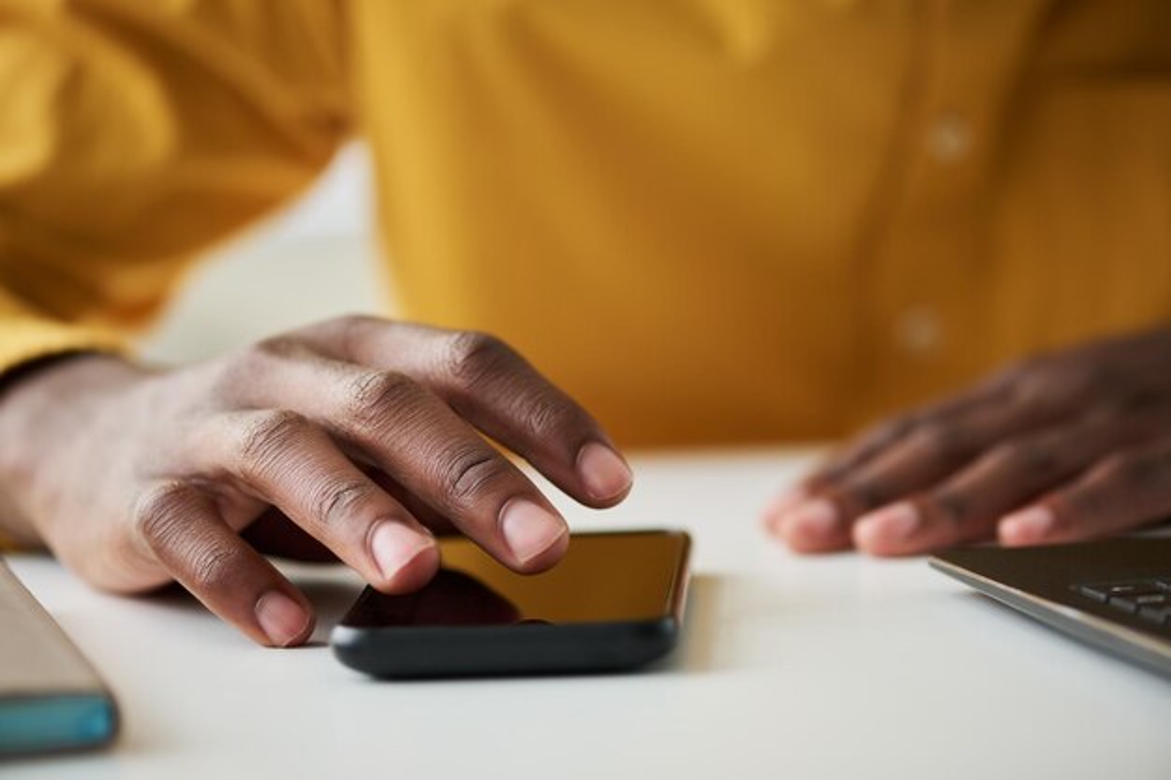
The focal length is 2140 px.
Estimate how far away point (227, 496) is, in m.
0.528
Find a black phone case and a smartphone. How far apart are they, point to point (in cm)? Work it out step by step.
Black phone case: at (509, 646), depth ≈ 45.6 cm
Smartphone: at (528, 612), depth ≈ 47.1 cm
Offset across the image ≈ 0.7 cm
Depth offset = 47.1 - 45.6 = 1.5 cm
Total distance = sqrt(offset across the image^2 + depth offset^2) = sqrt(0.7^2 + 1.5^2) = 1.7 cm
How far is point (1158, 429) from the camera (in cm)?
67.2
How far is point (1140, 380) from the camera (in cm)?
69.2
